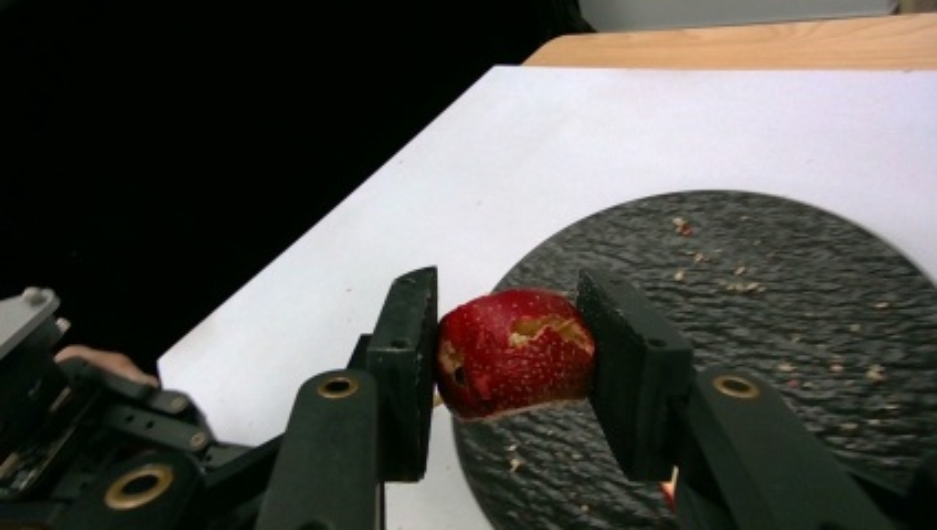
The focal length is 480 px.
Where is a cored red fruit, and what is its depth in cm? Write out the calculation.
Location: (516, 350)
Endpoints: (500, 293), (526, 410)
Span in the image = √((526 - 500)² + (410 - 293)²) = 120 px
Physical span ≈ 2.2 cm
Depth = focal length × physical span / span in the image = 480 × 2.2 / 120 = 8.8 cm
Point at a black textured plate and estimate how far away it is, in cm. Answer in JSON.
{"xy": [798, 303], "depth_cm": 20.8}
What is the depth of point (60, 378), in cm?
19.9
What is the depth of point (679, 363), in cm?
6.9
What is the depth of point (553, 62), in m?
0.535
